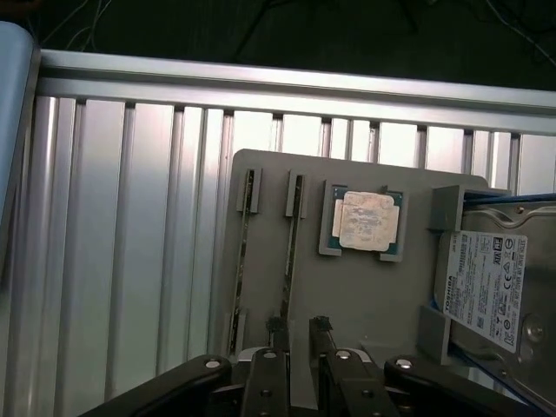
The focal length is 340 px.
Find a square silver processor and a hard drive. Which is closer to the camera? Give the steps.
Square silver processor: pixel (364, 221), depth ≈ 25.8 cm
Hard drive: pixel (492, 287), depth ≈ 19.8 cm
Depths: 19.8 < 25.8
Closer to the camera: hard drive
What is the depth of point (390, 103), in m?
0.283
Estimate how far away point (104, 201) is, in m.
0.272
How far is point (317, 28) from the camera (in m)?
1.118
